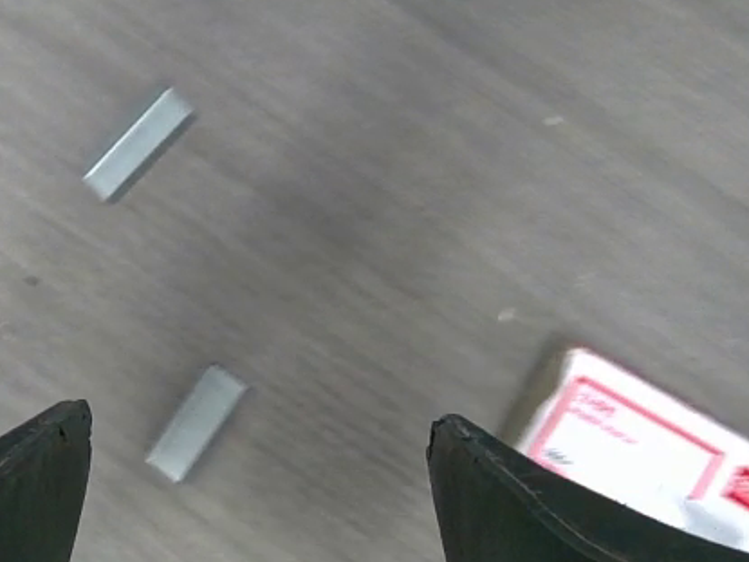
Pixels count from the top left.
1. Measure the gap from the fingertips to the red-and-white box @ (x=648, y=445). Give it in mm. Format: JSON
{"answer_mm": 108}
